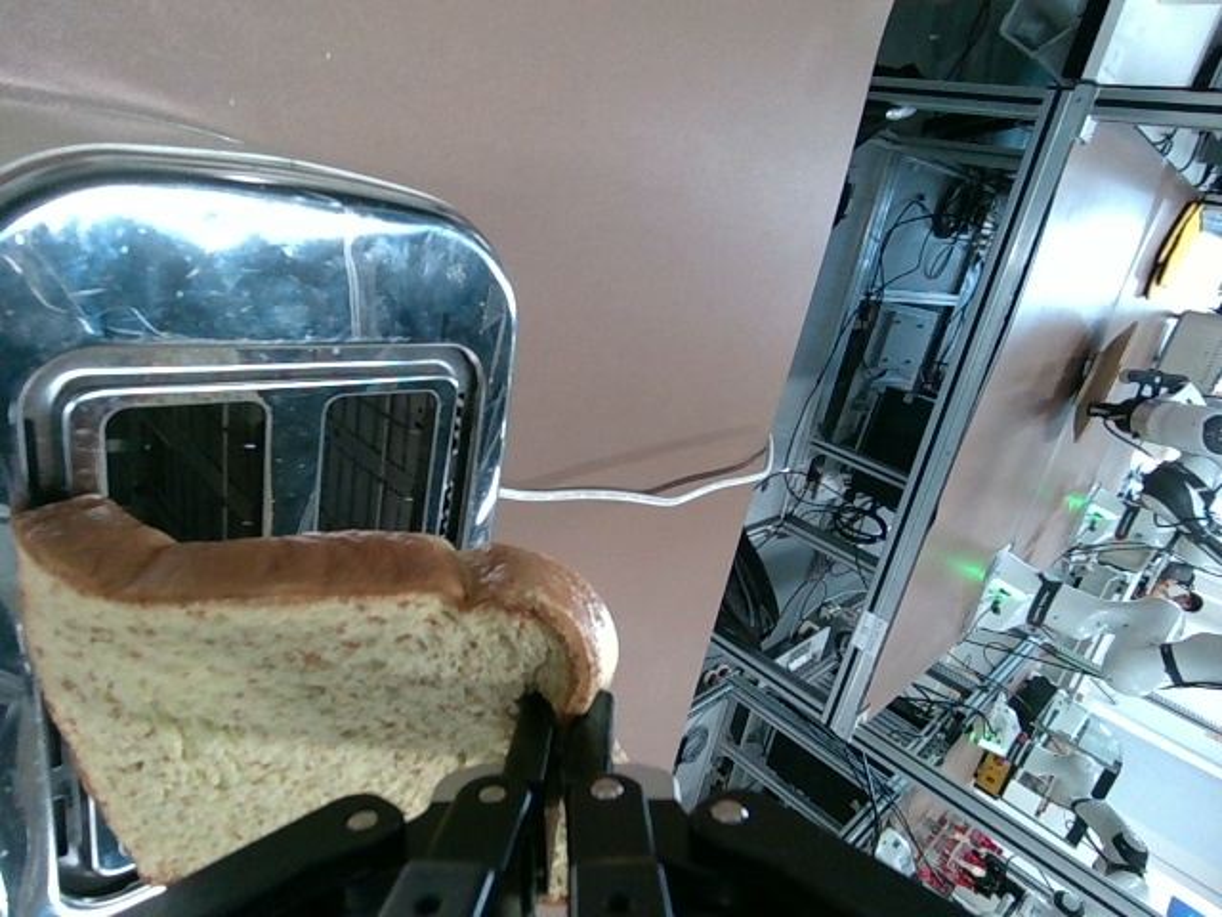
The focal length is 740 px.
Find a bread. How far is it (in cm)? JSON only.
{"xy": [235, 686], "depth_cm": 15.1}
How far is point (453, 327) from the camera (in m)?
0.220
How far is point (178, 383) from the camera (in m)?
0.171
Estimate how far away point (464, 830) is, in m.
0.106
